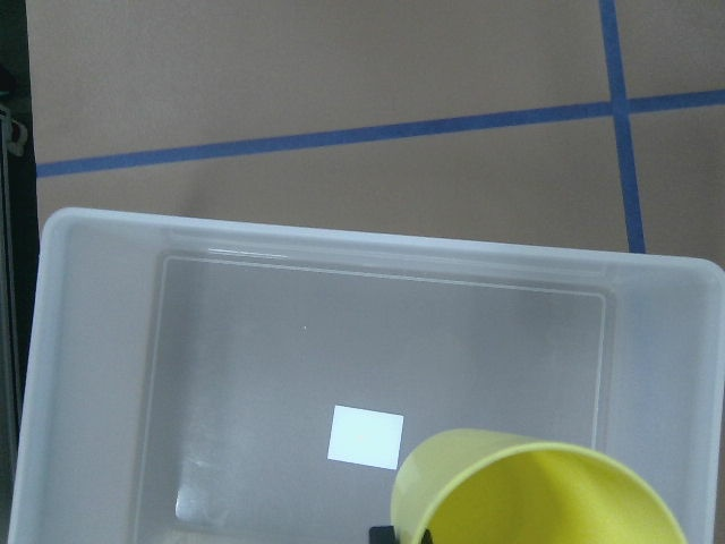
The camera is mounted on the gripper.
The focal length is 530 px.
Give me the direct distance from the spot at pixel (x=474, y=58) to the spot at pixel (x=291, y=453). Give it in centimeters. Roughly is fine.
27 centimeters

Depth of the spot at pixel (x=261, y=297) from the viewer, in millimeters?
331 millimeters

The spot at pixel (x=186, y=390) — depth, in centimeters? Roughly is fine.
33 centimeters

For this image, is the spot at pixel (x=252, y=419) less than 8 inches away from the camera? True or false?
false

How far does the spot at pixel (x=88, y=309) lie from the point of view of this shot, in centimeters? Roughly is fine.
30 centimeters

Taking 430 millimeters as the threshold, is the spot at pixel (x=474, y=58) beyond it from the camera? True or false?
false

